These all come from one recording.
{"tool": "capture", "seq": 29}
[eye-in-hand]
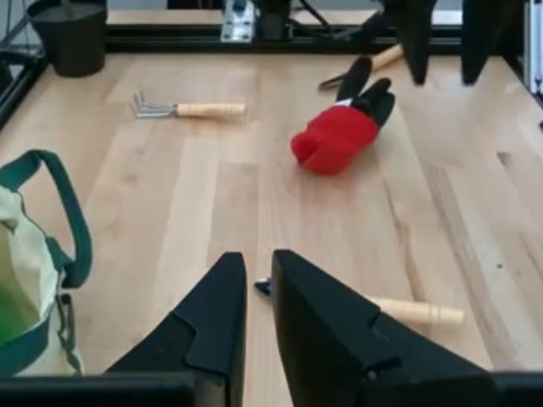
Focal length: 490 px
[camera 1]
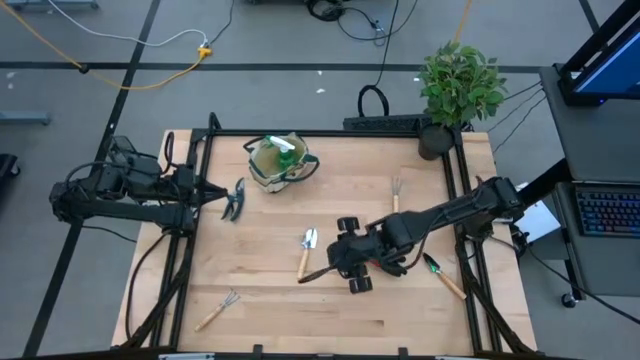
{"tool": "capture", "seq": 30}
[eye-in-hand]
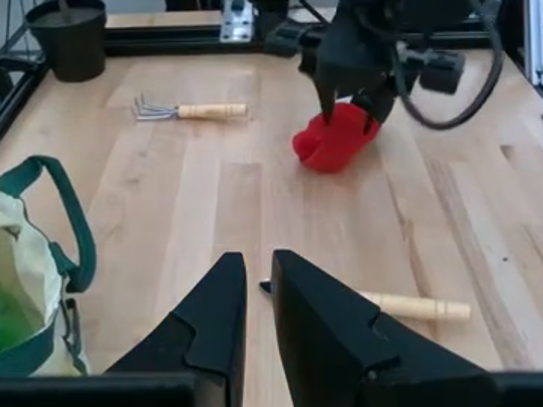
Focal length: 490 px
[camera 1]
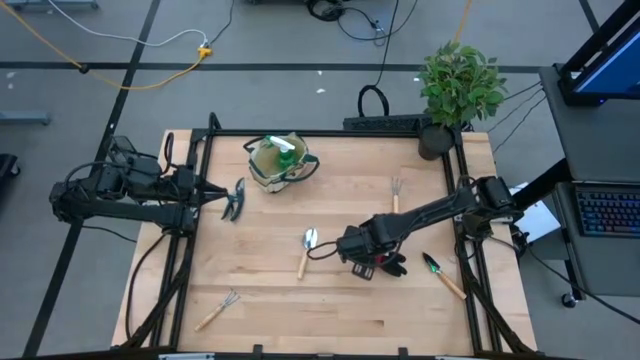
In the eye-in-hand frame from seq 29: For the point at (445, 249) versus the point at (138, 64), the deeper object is the point at (138, 64).
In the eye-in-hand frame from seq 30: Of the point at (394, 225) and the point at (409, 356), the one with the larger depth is the point at (394, 225).
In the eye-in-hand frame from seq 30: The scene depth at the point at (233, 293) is 8cm.
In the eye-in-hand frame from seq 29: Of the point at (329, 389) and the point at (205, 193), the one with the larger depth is the point at (205, 193).
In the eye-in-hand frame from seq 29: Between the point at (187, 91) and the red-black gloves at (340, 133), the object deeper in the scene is the point at (187, 91).
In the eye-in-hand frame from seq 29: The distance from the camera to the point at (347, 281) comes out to 46cm.
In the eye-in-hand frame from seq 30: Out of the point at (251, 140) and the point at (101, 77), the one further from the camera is the point at (101, 77).
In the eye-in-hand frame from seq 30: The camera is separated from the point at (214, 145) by 60cm.
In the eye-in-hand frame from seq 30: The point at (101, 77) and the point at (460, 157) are 52cm apart.
